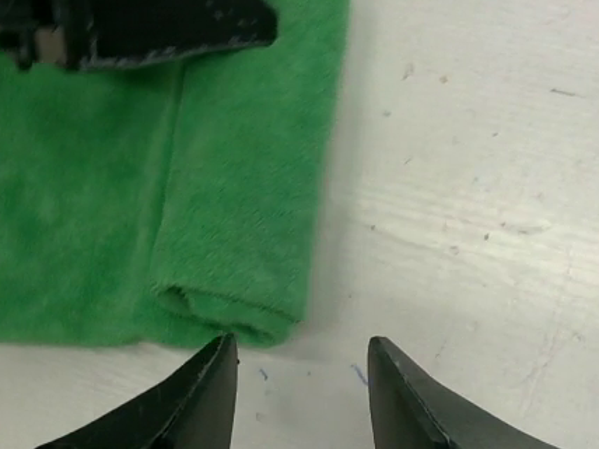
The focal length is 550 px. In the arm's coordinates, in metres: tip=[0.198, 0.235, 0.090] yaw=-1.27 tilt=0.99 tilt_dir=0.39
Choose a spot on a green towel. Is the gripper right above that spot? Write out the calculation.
Green towel: pixel (101, 209)
Where the gripper would land: (329, 348)
Gap right in the image ~ -0.094 m
Gap up in the image ~ 0.058 m
Image right, in the arm's axes = (cos(yaw), sin(yaw)) = (cos(-1.27), sin(-1.27)) = (0.296, -0.955)
Image up, in the arm's axes = (-sin(yaw), cos(yaw)) = (0.955, 0.296)
Move = gap right * image right + gap up * image up = -0.094 * (0.296, -0.955) + 0.058 * (0.955, 0.296) = (0.028, 0.107) m
New position = tip + move = (0.198, 0.235) + (0.028, 0.107) = (0.226, 0.342) m
Length of the move = sqrt(0.028**2 + 0.107**2) = 0.111 m
Lined up (within 0.02 m)? 0.111 >= 0.02, so no
